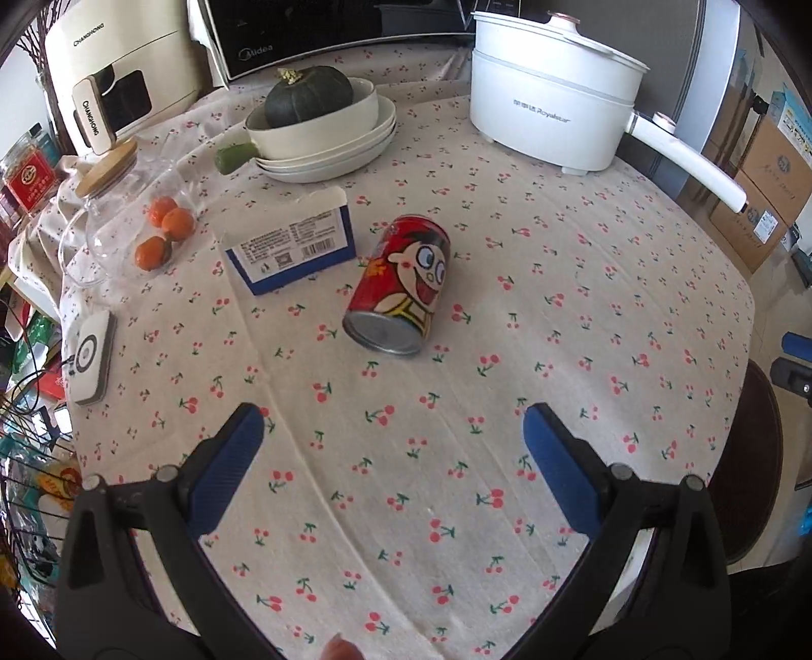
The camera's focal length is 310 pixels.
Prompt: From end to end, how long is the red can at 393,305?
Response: End to end, the red can at 393,305 spans about 0.09 m.

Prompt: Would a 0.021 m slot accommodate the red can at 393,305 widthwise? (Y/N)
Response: N

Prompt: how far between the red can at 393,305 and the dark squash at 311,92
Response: Between the red can at 393,305 and the dark squash at 311,92, the distance is 0.25 m.

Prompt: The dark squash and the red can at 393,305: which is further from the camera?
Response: Between the dark squash and the red can at 393,305, the object deeper in the scene is the dark squash.

